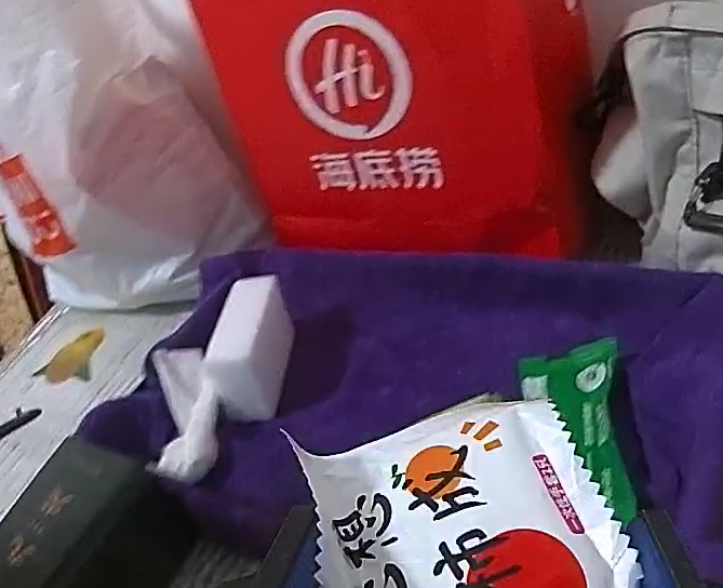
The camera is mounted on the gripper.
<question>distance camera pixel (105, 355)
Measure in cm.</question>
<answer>51.9 centimetres</answer>
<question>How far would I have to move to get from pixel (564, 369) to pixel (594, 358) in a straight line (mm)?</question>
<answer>18 millimetres</answer>
